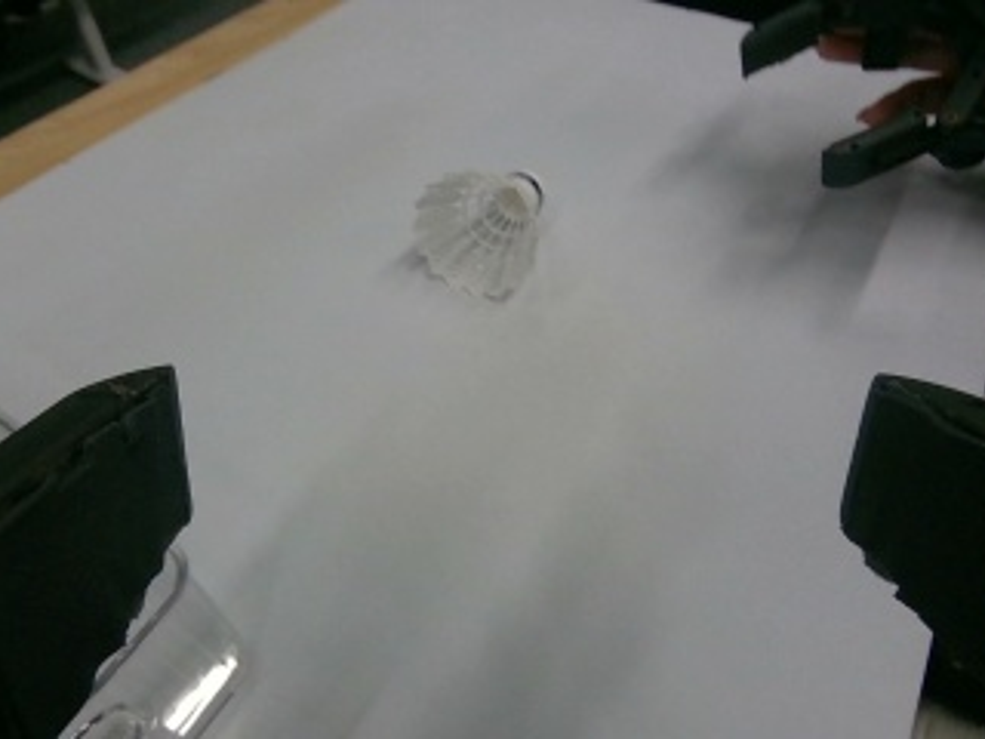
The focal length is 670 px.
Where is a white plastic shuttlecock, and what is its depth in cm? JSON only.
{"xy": [478, 207], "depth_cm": 34.1}
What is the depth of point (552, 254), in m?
0.355
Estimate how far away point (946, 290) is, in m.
0.333
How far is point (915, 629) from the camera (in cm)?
23.1
